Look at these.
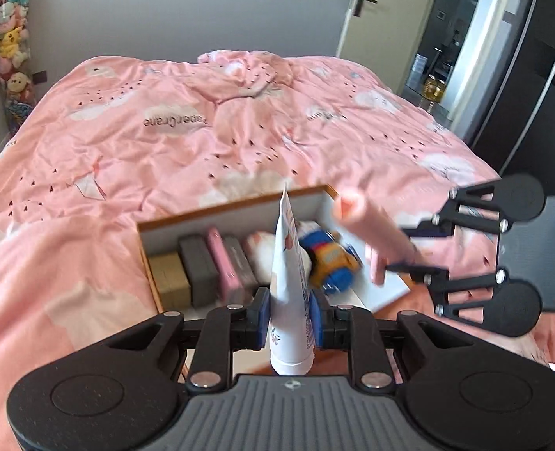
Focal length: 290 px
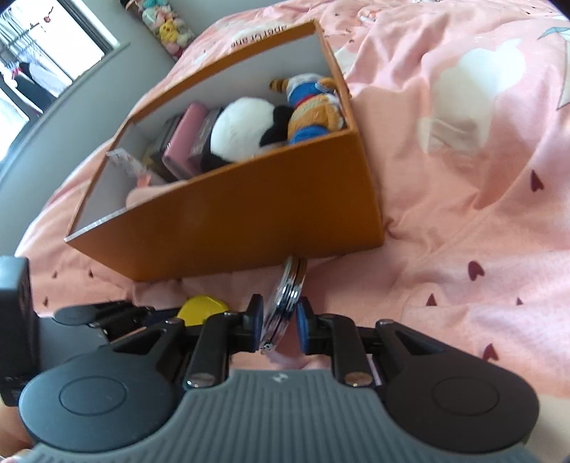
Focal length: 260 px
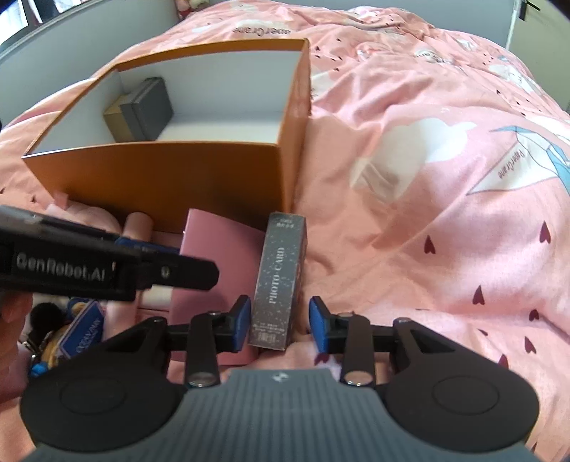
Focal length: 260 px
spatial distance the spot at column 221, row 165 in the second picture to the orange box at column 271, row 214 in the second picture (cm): 12.9
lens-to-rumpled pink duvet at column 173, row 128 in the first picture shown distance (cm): 66.0
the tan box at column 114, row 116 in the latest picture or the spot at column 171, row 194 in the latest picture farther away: tan box at column 114, row 116 in the latest picture
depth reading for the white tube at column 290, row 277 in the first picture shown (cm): 12.8
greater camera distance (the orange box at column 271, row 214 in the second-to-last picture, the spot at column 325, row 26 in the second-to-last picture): spot at column 325, row 26 in the second-to-last picture
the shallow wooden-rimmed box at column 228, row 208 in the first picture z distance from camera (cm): 38.4
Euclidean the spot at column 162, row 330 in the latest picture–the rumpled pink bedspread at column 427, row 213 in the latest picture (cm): 19.7
